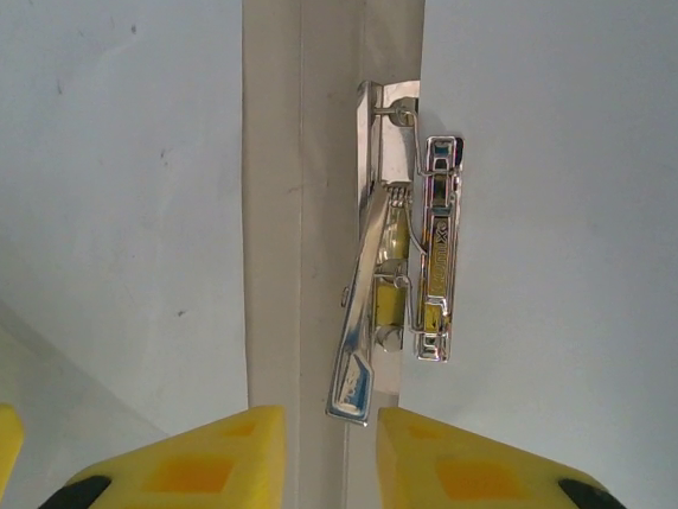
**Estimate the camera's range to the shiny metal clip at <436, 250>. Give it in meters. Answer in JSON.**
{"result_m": 0.147}

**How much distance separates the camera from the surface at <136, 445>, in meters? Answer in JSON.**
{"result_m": 0.187}

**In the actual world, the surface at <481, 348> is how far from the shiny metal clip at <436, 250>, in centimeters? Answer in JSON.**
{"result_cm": 3.6}

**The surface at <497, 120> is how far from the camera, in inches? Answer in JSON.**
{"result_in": 5.4}

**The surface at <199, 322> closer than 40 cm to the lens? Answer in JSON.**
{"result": true}

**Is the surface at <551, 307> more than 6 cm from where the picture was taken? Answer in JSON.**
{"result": true}

